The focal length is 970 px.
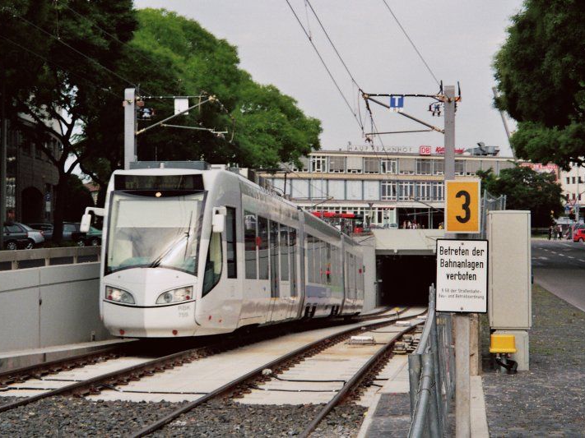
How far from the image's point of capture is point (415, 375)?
5344 mm

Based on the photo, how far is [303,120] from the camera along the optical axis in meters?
74.2

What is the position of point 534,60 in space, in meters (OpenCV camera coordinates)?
(8.71, -5.72, 34.99)

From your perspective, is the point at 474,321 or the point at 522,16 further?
the point at 522,16

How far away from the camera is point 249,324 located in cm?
1710

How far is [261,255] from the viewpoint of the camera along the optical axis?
1766 cm

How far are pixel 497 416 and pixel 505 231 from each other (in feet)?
12.7

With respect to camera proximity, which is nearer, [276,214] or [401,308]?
[276,214]

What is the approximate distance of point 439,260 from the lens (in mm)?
6648

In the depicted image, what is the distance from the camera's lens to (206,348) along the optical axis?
54.2ft

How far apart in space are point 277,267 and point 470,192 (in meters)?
11.4

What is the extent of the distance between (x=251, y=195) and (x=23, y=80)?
705 inches

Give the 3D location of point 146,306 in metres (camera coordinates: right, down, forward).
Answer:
(-2.20, 1.32, 14.65)

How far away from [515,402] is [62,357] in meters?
7.51

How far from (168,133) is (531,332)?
30227 millimetres

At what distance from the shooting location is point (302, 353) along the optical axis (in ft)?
55.2

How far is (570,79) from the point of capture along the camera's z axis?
108 ft

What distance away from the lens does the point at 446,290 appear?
260 inches

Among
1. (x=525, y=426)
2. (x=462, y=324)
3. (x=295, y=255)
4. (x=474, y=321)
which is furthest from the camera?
(x=295, y=255)

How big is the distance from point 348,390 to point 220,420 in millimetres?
2499

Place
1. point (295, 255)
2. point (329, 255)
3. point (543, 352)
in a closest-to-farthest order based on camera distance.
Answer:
point (543, 352) < point (295, 255) < point (329, 255)

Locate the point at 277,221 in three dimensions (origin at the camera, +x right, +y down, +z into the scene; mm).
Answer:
(-297, 50, 19583)

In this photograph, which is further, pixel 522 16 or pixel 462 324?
pixel 522 16
